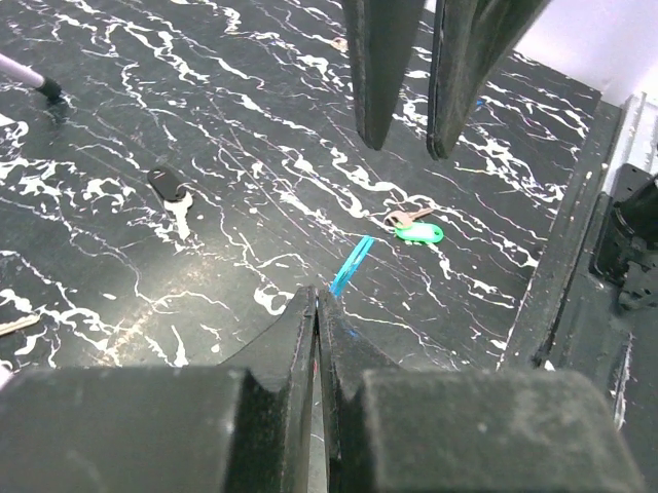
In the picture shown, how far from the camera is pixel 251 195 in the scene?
0.39 meters

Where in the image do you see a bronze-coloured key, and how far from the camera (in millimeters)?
(403,217), 403 millimeters

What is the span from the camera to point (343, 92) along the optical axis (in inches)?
19.73

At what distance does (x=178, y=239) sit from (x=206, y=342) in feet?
0.33

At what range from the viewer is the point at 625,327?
1.242 ft

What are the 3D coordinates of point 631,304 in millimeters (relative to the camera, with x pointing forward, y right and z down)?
(386, 301, 53)

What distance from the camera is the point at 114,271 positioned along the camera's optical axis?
329 mm

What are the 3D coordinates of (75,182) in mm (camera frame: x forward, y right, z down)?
(371, -229, -63)

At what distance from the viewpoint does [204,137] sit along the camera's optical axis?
0.42m

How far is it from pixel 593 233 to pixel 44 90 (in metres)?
0.60

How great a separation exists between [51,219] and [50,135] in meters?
0.11

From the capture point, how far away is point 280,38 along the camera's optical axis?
21.47 inches

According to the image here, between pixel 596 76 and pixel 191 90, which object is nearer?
pixel 191 90

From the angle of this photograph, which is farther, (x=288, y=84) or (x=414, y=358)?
(x=288, y=84)

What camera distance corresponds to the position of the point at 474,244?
0.40 metres

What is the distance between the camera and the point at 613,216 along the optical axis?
17.57 inches

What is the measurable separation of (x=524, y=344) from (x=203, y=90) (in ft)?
1.41

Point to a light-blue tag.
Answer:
[352, 264]

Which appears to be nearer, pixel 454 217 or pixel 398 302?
pixel 398 302
